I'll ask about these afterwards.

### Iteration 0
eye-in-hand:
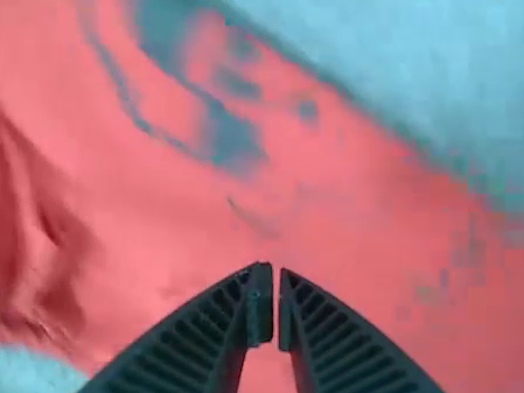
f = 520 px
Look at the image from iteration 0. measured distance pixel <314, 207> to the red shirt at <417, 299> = 57 mm
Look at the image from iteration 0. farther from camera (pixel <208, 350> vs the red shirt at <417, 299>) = the red shirt at <417, 299>

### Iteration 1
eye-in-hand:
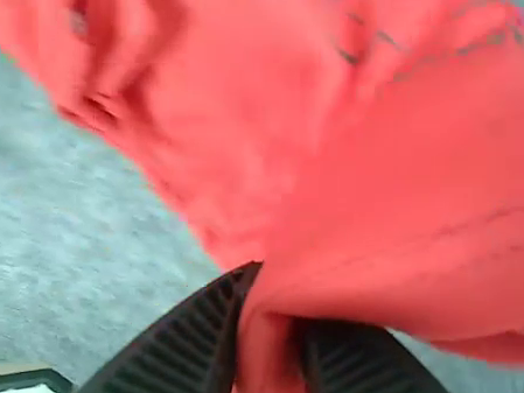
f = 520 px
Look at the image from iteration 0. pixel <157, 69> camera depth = 180 mm
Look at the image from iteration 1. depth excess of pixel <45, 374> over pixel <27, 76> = 61 mm
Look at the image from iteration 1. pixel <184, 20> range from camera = 181 mm
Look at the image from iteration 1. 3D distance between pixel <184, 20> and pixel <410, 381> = 140 mm
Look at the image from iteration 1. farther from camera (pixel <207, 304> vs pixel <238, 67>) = pixel <238, 67>
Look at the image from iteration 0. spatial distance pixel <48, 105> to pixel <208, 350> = 120 mm
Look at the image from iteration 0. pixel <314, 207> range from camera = 193 mm
